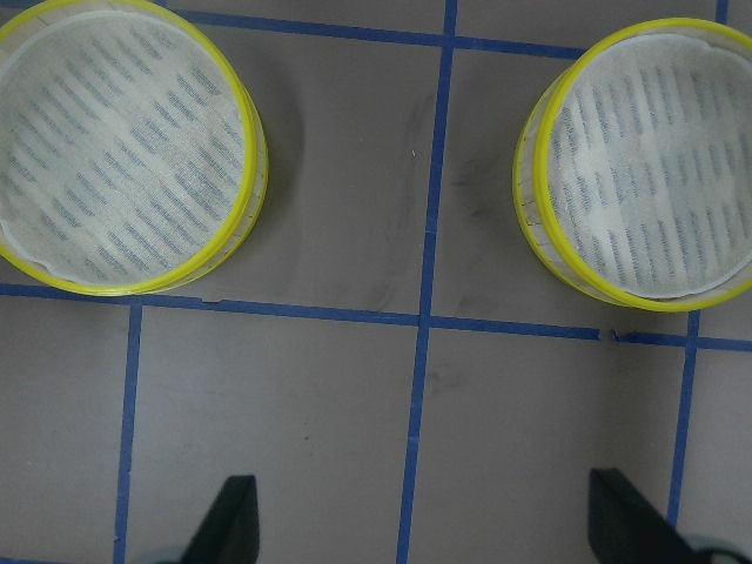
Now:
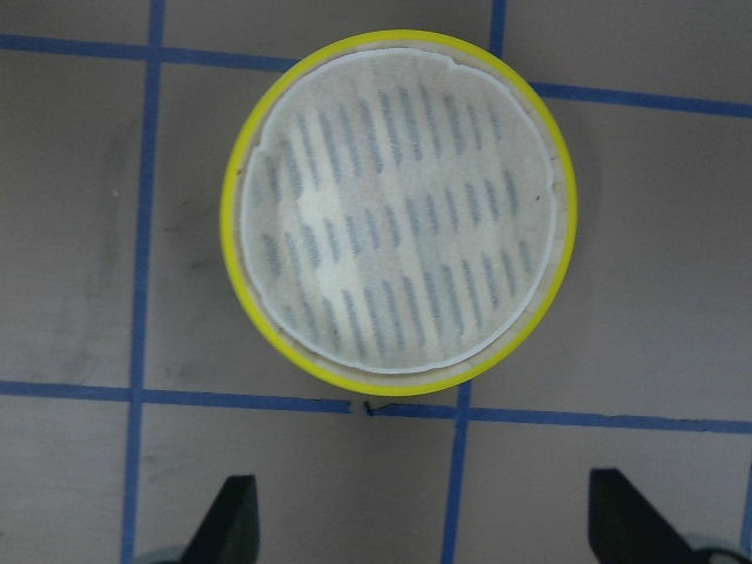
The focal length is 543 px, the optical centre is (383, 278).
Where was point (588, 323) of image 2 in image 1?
out of view
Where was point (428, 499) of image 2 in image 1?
[662, 418]
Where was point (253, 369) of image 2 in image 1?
[522, 300]
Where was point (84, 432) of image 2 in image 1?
[380, 352]
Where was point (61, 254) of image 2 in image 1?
[373, 199]
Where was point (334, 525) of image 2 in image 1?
[586, 437]
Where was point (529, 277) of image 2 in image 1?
out of view
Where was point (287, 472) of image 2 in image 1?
[549, 390]
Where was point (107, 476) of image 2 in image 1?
[397, 391]
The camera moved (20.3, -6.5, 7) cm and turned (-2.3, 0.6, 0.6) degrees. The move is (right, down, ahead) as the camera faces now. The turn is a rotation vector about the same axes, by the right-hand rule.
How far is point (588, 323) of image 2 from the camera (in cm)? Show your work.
In image 1: out of view, so can't triangulate
Depth by eye: about 40.4 cm
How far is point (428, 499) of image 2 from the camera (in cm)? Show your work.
In image 1: (662, 418)
Lens distortion: small
Corrected for the turn = (662, 418) rotated by (2.3, -0.6, -0.6) degrees = (654, 391)
Shift in x = 654 - 428 = 226 px
Pixels from centre = 654 - 383 = 271 px
Depth = (focal length * move right - pixels from centre * move ahead) / shift = (543 * 20.3 - 271 * 7) / 226 = (11022.9 - 1897) / 226 = 9125.9 / 226 = 40.4 cm
